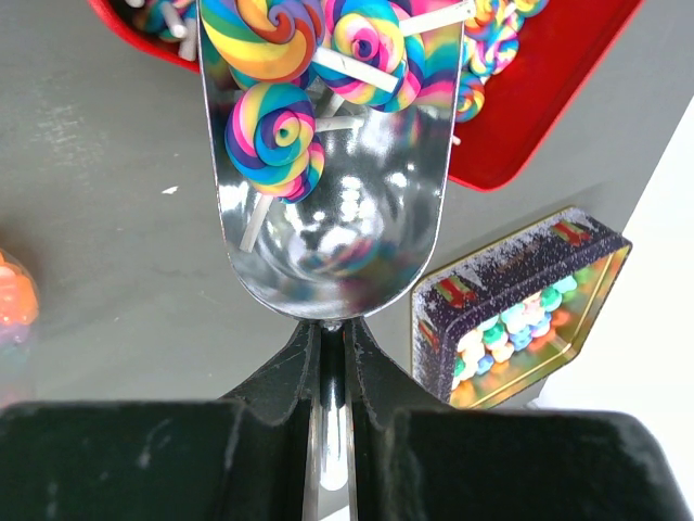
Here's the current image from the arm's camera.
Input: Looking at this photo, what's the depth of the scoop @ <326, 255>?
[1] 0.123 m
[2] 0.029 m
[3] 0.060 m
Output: 1
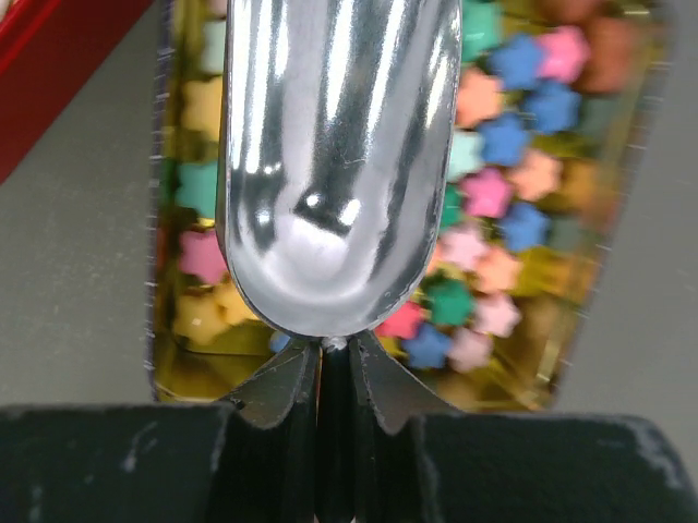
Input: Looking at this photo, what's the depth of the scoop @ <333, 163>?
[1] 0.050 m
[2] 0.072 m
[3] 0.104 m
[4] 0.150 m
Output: 3
